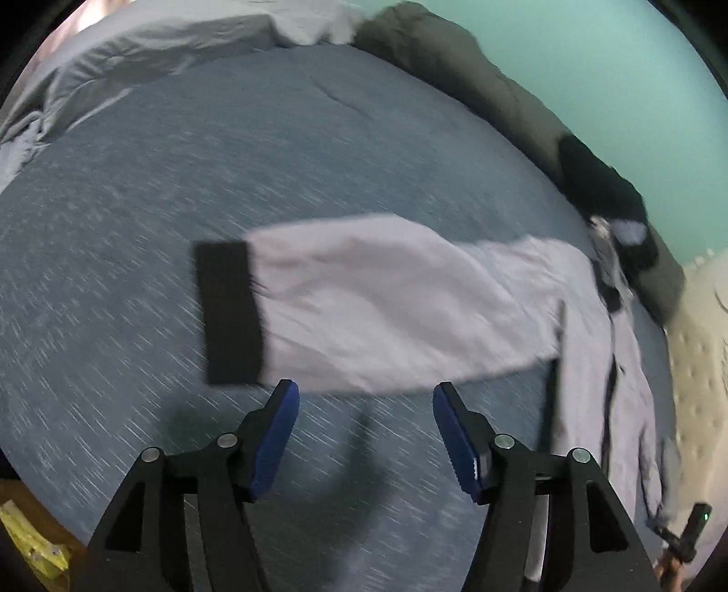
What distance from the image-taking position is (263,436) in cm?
7.7

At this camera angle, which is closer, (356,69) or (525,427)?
(525,427)

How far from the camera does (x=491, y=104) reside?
0.616 m

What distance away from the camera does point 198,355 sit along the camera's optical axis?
0.454ft

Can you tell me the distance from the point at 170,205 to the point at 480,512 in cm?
33.7

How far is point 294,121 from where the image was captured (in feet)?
0.851

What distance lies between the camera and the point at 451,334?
215 mm

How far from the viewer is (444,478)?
0.568ft

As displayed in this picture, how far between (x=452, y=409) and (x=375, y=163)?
0.287 m

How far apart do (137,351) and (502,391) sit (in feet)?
0.962

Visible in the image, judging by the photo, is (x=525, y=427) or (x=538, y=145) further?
(x=538, y=145)

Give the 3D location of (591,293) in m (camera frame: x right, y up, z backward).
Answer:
(0.431, 0.030, -0.408)

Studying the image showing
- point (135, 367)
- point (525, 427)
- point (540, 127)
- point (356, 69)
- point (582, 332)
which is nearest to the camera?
point (135, 367)

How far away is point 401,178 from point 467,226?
101mm

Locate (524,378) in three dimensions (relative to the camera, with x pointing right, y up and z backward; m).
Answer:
(0.170, -0.074, -0.260)

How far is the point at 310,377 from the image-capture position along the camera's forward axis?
0.538ft

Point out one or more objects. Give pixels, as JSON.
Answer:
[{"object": "teal wall", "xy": [592, 68]}, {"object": "cream wall", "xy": [701, 355]}, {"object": "rumpled grey sheet", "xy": [114, 59]}, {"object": "sleeve", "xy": [387, 301]}]

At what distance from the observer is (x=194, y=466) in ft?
0.200
